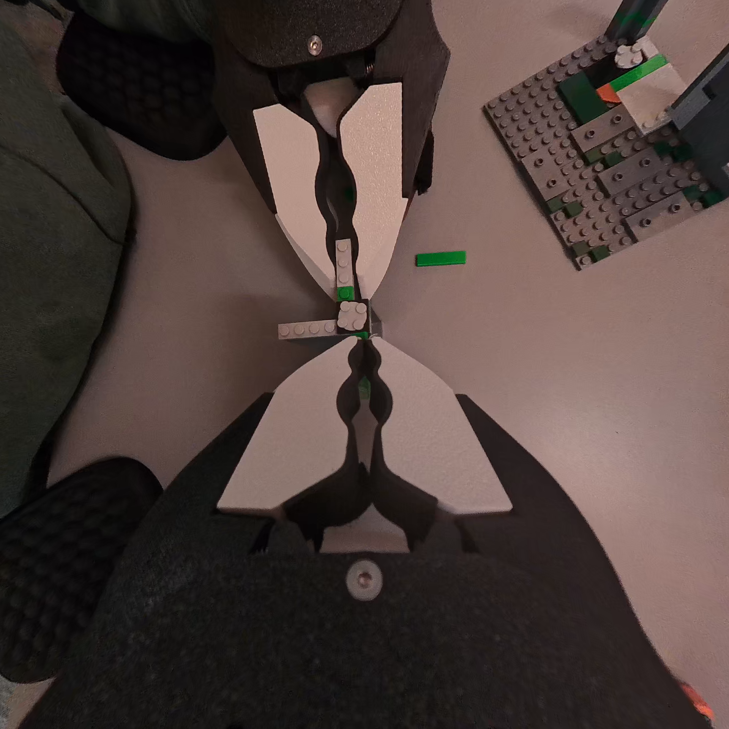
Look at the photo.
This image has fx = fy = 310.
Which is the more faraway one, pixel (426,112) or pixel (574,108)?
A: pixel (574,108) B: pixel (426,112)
A
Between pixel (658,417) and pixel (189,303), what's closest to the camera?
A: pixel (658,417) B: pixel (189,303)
A
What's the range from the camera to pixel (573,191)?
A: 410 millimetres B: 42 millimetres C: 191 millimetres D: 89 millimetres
C
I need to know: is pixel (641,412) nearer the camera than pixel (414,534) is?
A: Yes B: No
B
